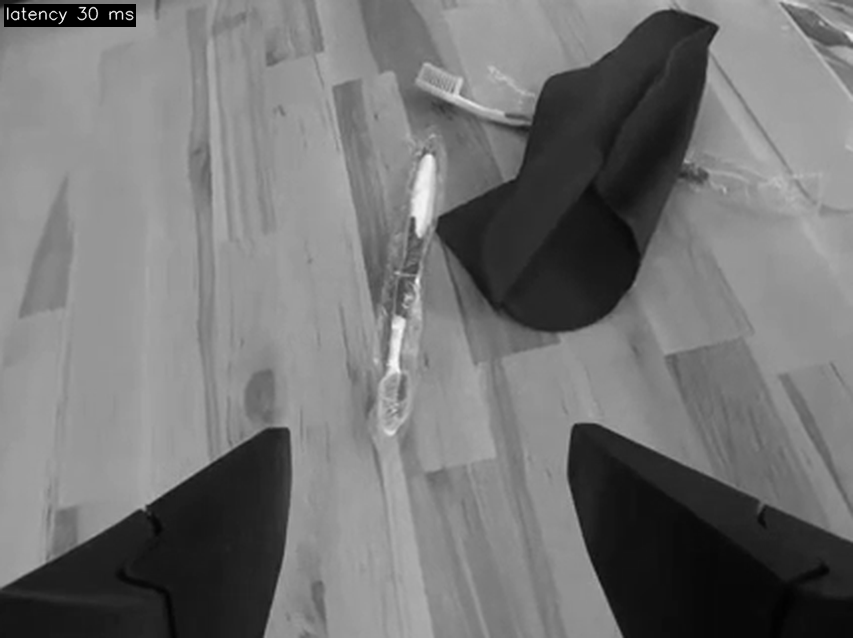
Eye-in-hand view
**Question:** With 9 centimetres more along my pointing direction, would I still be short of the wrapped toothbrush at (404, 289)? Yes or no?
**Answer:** yes

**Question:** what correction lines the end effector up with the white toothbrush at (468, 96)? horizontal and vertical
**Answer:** right by 4.5 centimetres and up by 5.6 centimetres

